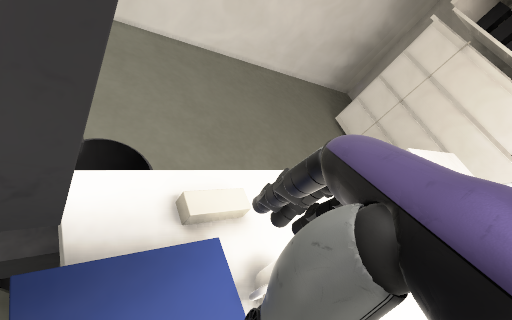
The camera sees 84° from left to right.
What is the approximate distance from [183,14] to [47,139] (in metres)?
2.392

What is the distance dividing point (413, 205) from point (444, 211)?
12 millimetres

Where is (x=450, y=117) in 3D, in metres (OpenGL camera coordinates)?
(1.623, 0.355, -2.365)

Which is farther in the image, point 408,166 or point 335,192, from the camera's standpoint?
point 335,192

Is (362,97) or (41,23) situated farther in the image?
(362,97)

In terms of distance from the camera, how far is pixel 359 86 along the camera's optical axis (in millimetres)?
4044

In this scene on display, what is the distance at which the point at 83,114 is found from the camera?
0.733ft

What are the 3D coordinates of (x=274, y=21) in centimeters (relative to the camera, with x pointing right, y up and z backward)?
(17.4, 130.5, -267.1)

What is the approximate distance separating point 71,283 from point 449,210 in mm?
406

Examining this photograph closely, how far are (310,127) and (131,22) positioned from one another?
5.867 feet

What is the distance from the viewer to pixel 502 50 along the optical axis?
7.332 ft

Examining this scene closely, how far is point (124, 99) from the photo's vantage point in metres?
1.681

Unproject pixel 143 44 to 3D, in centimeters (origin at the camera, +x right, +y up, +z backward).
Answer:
(-84.6, 86.8, -213.1)

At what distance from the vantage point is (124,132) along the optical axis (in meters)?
1.532

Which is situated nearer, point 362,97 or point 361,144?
point 361,144

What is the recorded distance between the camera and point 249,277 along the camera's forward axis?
0.526 meters

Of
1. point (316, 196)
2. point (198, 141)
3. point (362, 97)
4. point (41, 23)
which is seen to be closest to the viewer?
point (41, 23)

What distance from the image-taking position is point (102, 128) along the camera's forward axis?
1471 millimetres

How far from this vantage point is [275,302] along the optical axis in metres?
0.139

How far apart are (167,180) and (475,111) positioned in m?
2.577

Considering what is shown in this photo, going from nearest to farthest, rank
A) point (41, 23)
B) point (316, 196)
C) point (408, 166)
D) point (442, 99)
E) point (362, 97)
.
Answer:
point (408, 166), point (41, 23), point (316, 196), point (442, 99), point (362, 97)

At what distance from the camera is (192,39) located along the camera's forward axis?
2495mm

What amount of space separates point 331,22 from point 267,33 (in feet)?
2.400
